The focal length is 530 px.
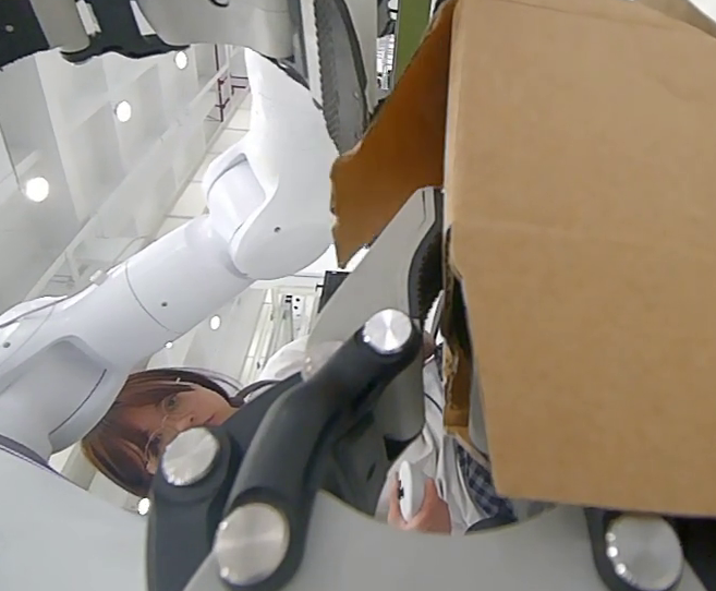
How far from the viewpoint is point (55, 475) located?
0.461m

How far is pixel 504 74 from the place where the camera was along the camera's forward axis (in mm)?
94

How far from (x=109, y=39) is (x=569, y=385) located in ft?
0.632

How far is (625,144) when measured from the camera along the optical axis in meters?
0.083

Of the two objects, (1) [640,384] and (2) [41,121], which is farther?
(2) [41,121]

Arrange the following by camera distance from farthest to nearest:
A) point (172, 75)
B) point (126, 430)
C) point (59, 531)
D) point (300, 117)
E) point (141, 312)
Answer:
point (172, 75) → point (126, 430) → point (141, 312) → point (59, 531) → point (300, 117)

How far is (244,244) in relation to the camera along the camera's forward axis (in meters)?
0.461

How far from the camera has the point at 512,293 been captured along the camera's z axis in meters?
0.068

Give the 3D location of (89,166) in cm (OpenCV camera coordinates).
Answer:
(-253.8, -124.3, 531.4)

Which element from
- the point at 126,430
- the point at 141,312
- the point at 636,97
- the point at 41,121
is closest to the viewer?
the point at 636,97

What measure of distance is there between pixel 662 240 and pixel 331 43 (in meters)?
0.120

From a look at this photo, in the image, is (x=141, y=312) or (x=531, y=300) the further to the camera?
(x=141, y=312)

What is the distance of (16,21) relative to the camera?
161 millimetres

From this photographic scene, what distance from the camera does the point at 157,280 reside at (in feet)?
1.681

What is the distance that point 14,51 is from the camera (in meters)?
0.165

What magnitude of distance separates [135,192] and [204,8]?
20.125ft

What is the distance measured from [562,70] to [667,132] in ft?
0.084

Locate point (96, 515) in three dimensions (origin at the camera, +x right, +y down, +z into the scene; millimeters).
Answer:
(-186, 155, 446)

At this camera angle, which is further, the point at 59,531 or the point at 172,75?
the point at 172,75

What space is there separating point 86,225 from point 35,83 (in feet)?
4.528

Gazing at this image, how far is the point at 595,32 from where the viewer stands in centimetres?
10.5

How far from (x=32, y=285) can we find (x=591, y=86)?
18.509 feet

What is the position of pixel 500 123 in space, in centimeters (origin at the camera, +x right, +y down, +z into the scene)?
(2.4, -3.0, 8.6)
